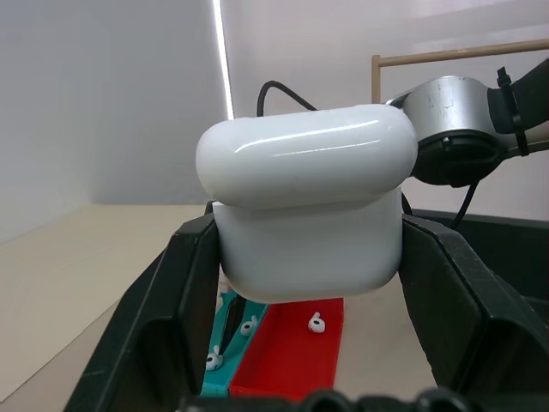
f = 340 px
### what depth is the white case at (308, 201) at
about 80 mm

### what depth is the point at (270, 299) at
about 97 mm

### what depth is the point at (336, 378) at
about 282 mm

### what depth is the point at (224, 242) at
about 93 mm

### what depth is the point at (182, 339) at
about 64 mm

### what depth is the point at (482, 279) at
about 64 mm

